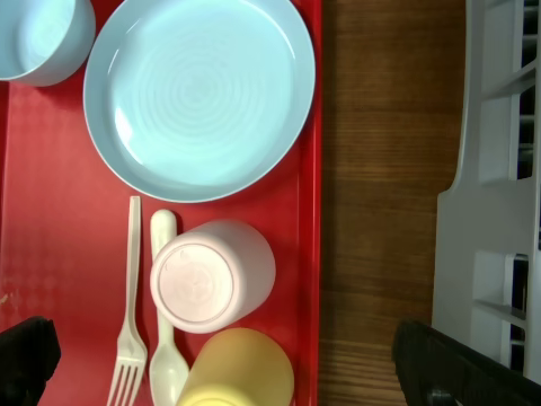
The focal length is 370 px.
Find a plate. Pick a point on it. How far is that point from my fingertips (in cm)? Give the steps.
Where the fingertips would meet: at (224, 336), depth ≈ 9.5 cm
Plate: at (202, 71), depth ≈ 29.8 cm
Ahead = object depth - fingertip depth = 29.8 - 9.5 = 20.3 cm
Right of the fingertips ≈ -1.9 cm
Down from the fingertips ≈ -14.1 cm
Straight-line distance = √(ahead² + right² + down²) = √(20.3² + (-1.9)² + (-14.1)²) = 24.8 cm
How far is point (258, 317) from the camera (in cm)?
27.8
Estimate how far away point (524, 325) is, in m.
0.158
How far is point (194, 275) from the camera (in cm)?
20.3
